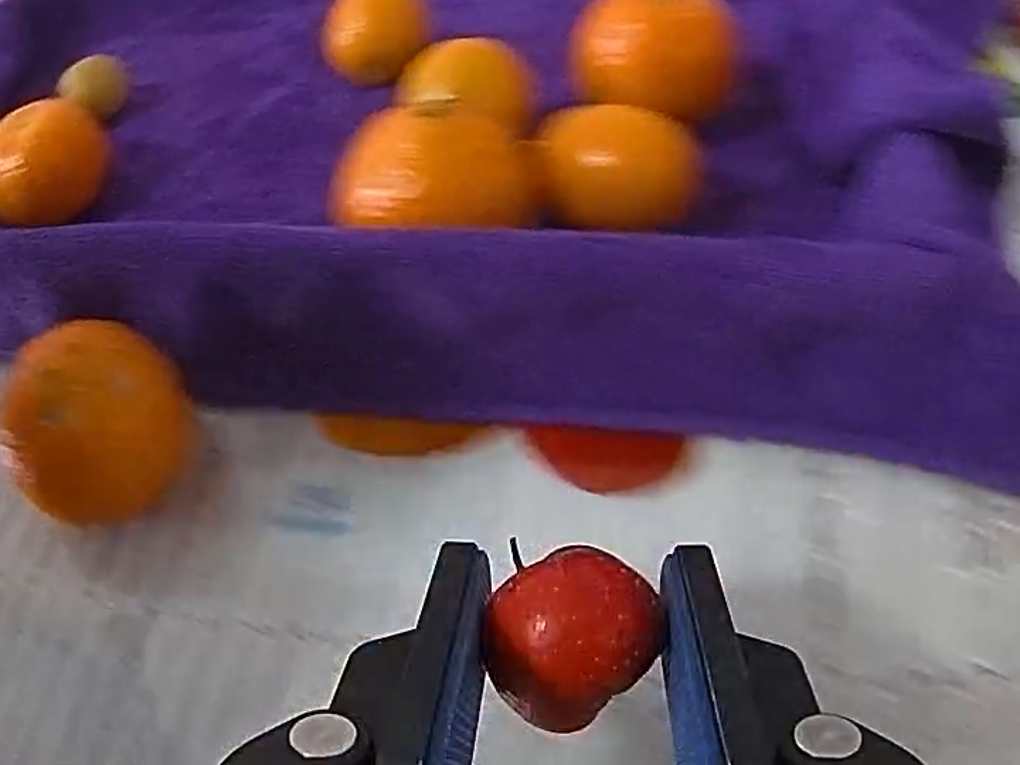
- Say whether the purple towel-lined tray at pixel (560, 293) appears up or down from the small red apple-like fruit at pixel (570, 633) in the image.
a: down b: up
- b
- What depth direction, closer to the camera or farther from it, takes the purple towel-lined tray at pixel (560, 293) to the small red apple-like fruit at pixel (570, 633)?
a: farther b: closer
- b
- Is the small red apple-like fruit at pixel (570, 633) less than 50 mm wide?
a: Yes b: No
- a
